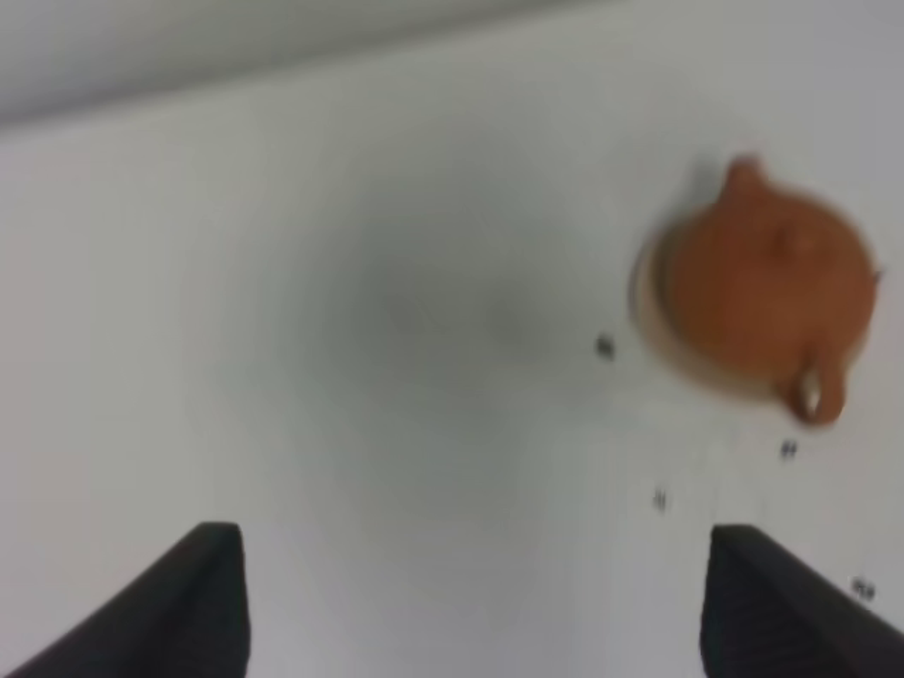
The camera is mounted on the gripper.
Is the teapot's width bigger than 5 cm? yes
